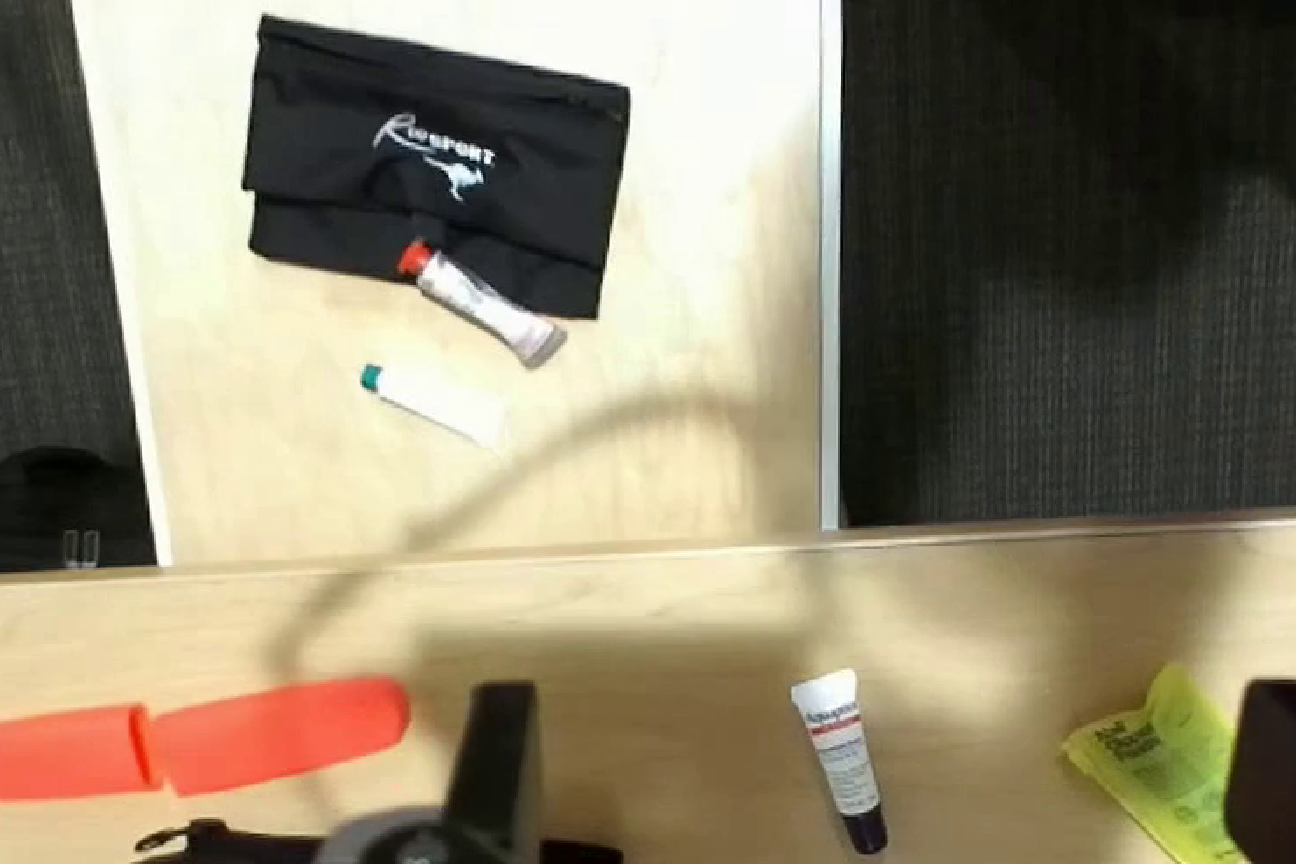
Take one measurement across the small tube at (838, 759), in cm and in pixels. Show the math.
True size: about 8.3 cm
Edges: (821, 676), (858, 854)
Size in pixels = sqrt((858 - 821)^2 + (854 - 676)^2) = 182 px
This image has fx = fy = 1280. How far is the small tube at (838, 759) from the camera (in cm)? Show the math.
Distance from the camera = focal length * true size / size in pixels = 1280 * 8.3 / 182 = 58.4 cm
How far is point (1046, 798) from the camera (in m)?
0.572
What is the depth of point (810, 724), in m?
0.567
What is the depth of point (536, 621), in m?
0.574
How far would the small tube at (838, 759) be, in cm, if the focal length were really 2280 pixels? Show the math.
Distance from the camera = focal length * true size / size in pixels = 2280 * 8.3 / 182 = 104.0 cm
